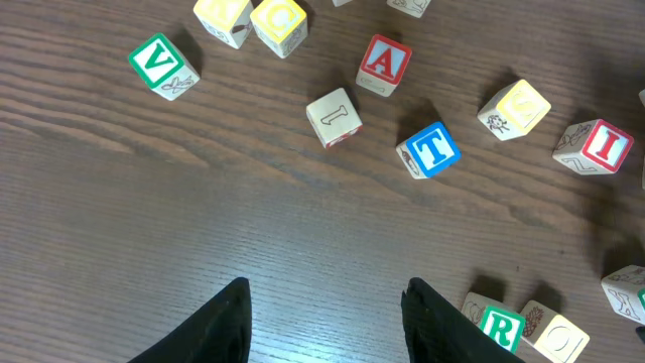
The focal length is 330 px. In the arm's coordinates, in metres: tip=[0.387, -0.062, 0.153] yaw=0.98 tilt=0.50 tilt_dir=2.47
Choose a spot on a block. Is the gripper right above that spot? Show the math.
Block: pixel (159, 64)
Going straight down, the gripper lands at: (315, 234)
Error right in the image ~ -0.109 m
Error up in the image ~ 0.120 m
Image right, in the arm's axes = (cos(yaw), sin(yaw)) = (cos(0.98), sin(0.98)) = (0.557, 0.830)
Image up, in the arm's axes = (-sin(yaw), cos(yaw)) = (-0.830, 0.557)
Move = error right * image right + error up * image up = -0.109 * (0.557, 0.830) + 0.120 * (-0.830, 0.557) = (-0.160, -0.024) m
Target = tip + move = (0.387, -0.062) + (-0.160, -0.024) = (0.227, -0.086) m
Distance to move = sqrt((-0.160)**2 + (-0.024)**2) = 0.162 m
Lined up (within 0.02 m)? 0.162 >= 0.02, so no
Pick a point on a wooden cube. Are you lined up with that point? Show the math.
Wooden cube: pixel (333, 115)
Going straight down, the gripper lands at: (315, 234)
Error right in the image ~ 0.012 m
Error up in the image ~ 0.085 m
Image right, in the arm's axes = (cos(yaw), sin(yaw)) = (cos(0.98), sin(0.98)) = (0.557, 0.830)
Image up, in the arm's axes = (-sin(yaw), cos(yaw)) = (-0.830, 0.557)
Move = error right * image right + error up * image up = 0.012 * (0.557, 0.830) + 0.085 * (-0.830, 0.557) = (-0.064, 0.057) m
Target = tip + move = (0.387, -0.062) + (-0.064, 0.057) = (0.323, -0.005) m
Distance to move = sqrt((-0.064)**2 + 0.057**2) = 0.086 m
Lined up (within 0.02 m)? 0.086 >= 0.02, so no
